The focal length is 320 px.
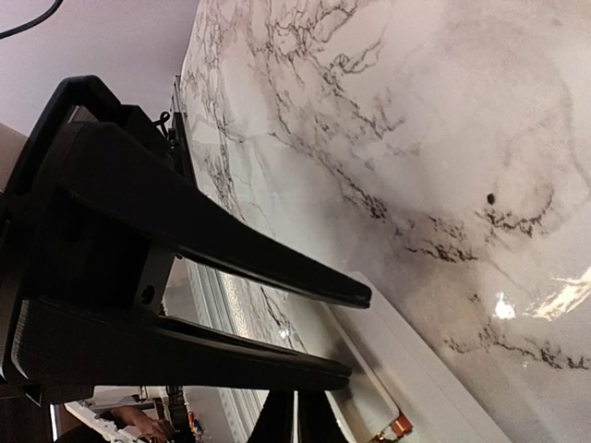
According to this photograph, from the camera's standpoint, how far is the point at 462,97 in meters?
0.072

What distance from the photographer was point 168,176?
0.066 m

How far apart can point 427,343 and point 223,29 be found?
0.992 feet

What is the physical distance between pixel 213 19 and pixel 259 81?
0.182 m

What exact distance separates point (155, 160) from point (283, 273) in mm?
38

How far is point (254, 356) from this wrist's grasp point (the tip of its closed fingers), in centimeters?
3.9

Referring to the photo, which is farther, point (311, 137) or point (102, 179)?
point (311, 137)

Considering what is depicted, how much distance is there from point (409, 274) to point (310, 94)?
0.299 feet

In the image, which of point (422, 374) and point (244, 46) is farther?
point (244, 46)

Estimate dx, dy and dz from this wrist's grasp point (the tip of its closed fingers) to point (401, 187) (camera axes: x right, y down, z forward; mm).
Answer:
(33, -61, 1)

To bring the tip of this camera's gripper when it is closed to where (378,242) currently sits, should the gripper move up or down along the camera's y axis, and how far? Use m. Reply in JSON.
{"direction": "up", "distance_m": 0.043}

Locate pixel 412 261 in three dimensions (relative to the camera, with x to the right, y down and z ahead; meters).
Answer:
(0.038, 0.013, 0.092)

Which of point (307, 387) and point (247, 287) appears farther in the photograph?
point (247, 287)

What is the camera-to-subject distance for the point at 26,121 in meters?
0.473

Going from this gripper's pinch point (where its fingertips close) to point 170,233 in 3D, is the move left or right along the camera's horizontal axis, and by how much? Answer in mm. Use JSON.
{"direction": "left", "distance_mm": 27}

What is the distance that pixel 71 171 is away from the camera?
2.36 inches

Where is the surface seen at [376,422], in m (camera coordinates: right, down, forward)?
(0.024, 0.055, 0.071)

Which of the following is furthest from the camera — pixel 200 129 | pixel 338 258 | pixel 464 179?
pixel 200 129

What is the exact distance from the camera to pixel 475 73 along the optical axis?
0.068 m

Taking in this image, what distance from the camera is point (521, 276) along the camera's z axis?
0.198 feet

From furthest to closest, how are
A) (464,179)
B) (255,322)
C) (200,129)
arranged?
(200,129) > (255,322) > (464,179)

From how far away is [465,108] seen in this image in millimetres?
72

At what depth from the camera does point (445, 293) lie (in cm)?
8.0

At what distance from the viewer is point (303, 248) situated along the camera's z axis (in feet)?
0.487

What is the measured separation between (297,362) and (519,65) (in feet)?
0.292

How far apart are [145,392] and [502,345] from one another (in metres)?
1.016

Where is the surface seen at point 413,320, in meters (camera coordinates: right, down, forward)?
(0.039, 0.032, 0.091)
